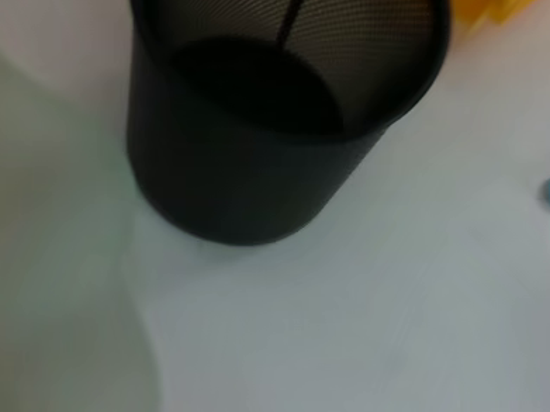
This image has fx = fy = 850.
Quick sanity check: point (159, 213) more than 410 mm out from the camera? no
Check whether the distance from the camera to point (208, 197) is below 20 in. yes
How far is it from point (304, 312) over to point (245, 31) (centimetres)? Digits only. 10.4
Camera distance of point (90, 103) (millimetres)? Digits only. 310
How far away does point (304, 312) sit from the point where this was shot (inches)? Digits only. 11.9
